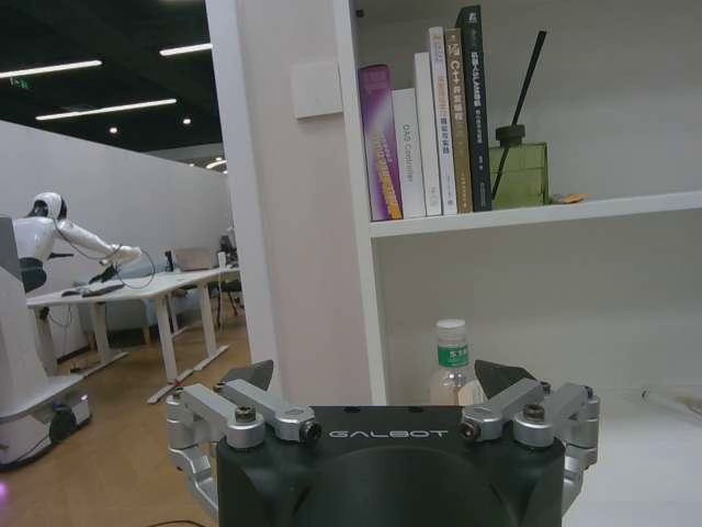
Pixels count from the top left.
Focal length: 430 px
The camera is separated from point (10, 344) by 219.7 centimetres.
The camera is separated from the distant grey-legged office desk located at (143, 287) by 313.6 centimetres.
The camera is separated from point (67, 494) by 193.7 centimetres.
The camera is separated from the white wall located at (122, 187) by 486.9 centimetres.
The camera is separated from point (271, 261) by 81.1 centimetres.
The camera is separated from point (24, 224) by 249.0 centimetres.
